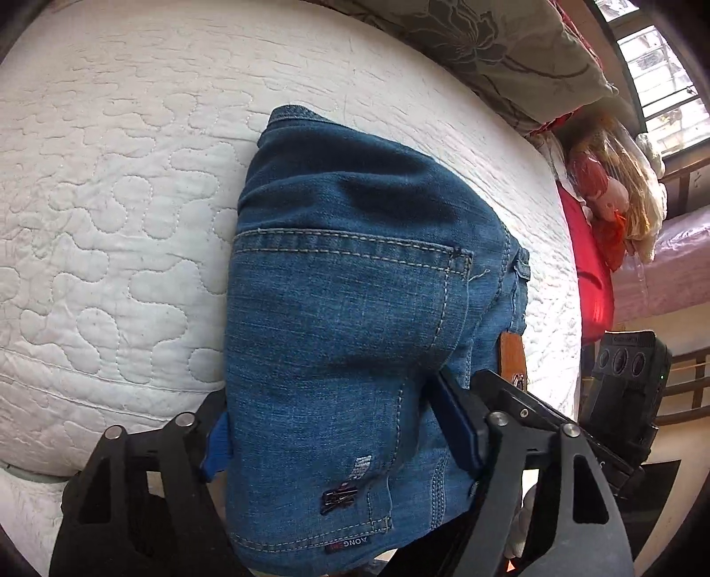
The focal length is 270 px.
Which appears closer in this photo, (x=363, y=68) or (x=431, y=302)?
(x=431, y=302)

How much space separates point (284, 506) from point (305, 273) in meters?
0.09

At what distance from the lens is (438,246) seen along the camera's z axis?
9.2 centimetres

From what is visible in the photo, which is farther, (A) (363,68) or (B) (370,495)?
(A) (363,68)

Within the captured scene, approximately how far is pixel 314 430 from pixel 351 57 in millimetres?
247

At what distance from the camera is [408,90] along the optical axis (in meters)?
0.18

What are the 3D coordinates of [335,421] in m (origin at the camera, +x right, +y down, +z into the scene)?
(-0.003, 0.042, 0.083)

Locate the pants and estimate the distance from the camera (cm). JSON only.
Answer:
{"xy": [345, 311], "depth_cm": 8.3}

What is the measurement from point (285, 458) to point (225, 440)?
0.069 ft

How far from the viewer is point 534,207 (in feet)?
0.88

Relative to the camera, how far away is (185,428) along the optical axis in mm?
68

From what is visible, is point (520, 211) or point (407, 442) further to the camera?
point (520, 211)

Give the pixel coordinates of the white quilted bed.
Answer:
(111,213)

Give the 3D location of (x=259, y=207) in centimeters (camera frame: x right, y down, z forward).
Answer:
(-3.1, -3.1, 9.3)

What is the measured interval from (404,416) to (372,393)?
0.02 metres

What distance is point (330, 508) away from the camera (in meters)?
0.09

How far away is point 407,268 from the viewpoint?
0.09m

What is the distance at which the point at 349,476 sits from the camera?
8.6 cm

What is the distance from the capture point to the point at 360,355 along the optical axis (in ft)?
0.28
